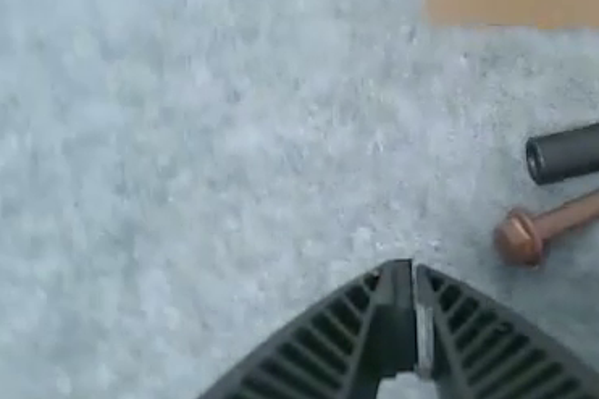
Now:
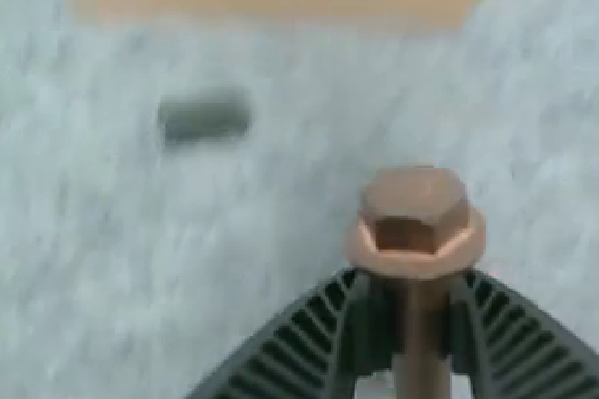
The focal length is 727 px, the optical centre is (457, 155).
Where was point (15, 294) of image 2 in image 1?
hidden
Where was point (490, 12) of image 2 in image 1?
out of view
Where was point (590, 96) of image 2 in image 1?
out of view
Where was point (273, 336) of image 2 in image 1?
on the gripper
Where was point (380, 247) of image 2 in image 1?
moved
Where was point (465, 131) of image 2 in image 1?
out of view
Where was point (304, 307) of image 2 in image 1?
on the gripper
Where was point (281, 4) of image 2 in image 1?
out of view
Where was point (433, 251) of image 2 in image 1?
moved
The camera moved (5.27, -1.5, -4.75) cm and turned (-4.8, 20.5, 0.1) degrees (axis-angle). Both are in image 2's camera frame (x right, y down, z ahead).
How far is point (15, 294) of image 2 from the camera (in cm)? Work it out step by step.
Same point in image 1: hidden, so can't triangulate
Depth by eye ~ 27.0 cm
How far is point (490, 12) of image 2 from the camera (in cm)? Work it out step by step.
Same point in image 1: out of view, so can't triangulate
Depth by eye ~ 41.6 cm
